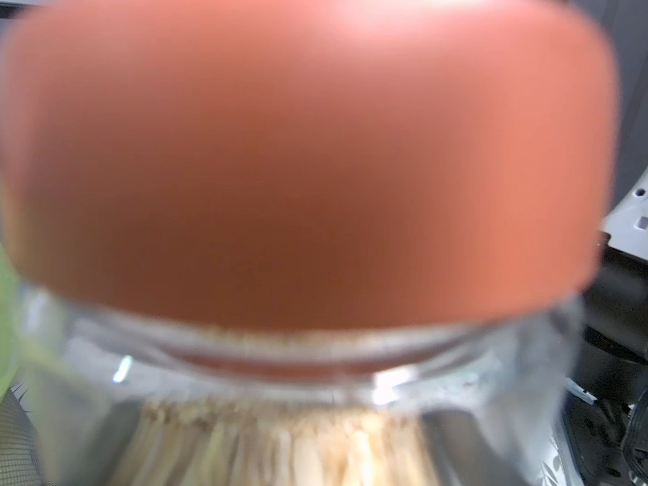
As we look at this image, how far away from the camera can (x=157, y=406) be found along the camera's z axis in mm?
61

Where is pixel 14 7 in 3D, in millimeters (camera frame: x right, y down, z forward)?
(-486, -346, 413)

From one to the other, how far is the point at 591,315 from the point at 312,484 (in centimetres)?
30.9

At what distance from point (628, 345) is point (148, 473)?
351 millimetres

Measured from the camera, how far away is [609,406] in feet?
1.032

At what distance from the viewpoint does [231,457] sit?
79mm

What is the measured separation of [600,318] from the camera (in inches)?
11.23

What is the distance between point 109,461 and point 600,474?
0.374 m

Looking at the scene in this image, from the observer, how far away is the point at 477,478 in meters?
0.055

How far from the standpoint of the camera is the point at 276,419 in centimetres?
7.5

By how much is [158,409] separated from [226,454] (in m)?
0.028

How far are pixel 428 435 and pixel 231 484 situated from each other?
0.131 ft

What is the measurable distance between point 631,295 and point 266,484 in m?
0.314

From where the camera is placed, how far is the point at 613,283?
27.5 cm

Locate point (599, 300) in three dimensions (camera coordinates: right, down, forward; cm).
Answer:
(22.4, 4.4, 28.2)

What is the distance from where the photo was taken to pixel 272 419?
7.4 centimetres

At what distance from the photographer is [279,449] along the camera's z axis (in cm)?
7.5

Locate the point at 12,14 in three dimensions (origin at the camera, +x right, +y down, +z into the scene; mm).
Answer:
(-488, -337, 413)
